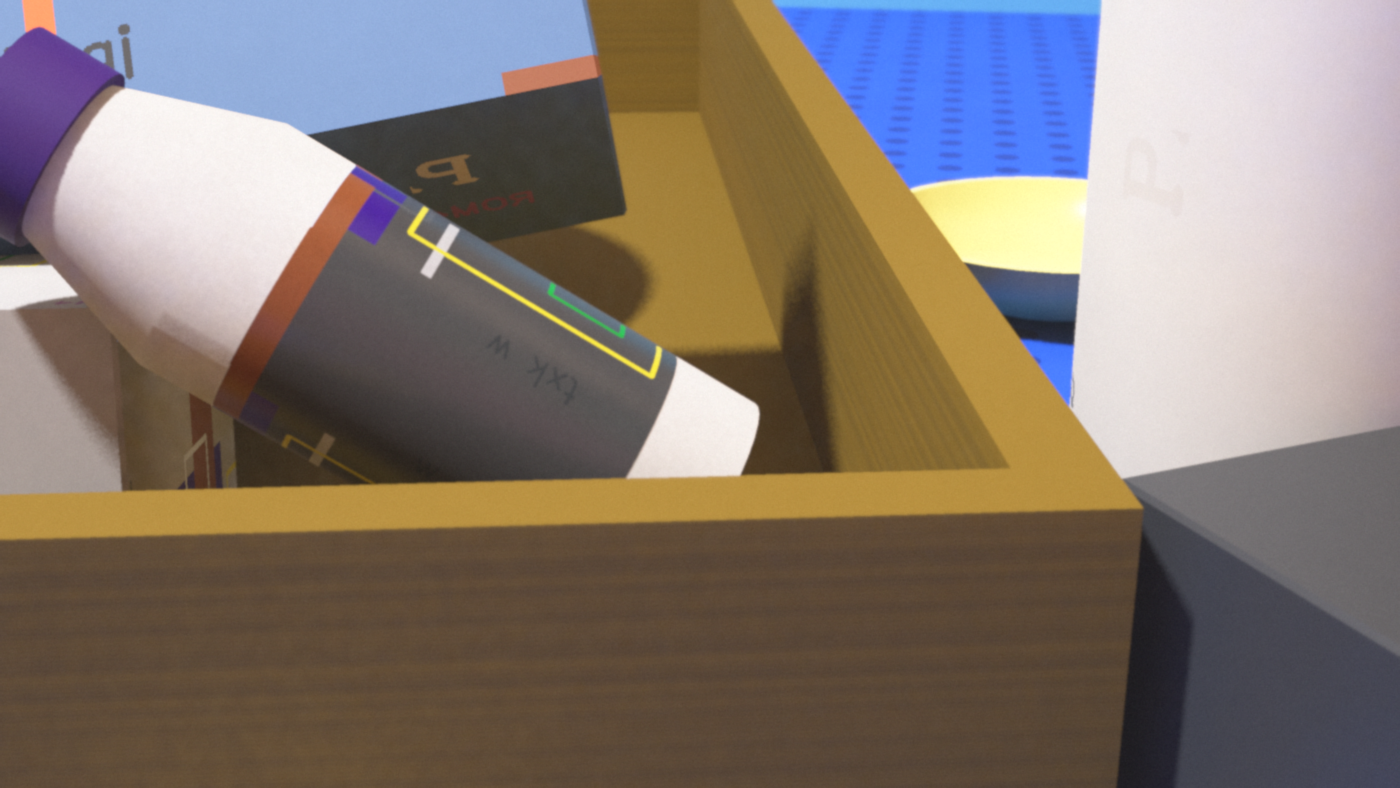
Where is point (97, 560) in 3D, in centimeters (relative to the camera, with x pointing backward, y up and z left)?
(-22.0, -2.0, 7.3)

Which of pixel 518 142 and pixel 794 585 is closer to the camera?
pixel 794 585

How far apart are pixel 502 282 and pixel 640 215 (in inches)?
14.58

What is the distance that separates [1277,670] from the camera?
8.74 inches

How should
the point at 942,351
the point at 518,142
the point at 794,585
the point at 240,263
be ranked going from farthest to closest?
the point at 518,142, the point at 942,351, the point at 240,263, the point at 794,585

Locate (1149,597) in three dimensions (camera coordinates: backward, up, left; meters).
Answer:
(-0.244, -0.027, -0.061)

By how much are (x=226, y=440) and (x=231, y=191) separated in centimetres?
12.0

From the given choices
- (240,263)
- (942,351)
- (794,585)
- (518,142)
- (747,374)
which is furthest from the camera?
(747,374)

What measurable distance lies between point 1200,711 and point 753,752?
0.06m

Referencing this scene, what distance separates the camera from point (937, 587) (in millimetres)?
230

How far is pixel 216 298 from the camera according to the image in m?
0.25

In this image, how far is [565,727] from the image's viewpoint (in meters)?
0.23

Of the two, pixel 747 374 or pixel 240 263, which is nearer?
pixel 240 263

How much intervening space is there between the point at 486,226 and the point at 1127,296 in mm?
148

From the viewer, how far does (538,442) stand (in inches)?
10.30

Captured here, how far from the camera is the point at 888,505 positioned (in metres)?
0.23

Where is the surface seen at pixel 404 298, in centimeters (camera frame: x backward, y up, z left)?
(-25.9, 1.4, 4.2)

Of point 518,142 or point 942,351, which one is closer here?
point 942,351

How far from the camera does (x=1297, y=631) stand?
21.8cm

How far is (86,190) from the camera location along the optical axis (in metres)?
0.26

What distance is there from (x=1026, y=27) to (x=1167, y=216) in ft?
2.56

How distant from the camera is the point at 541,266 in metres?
0.58

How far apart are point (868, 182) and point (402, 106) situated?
0.349 ft
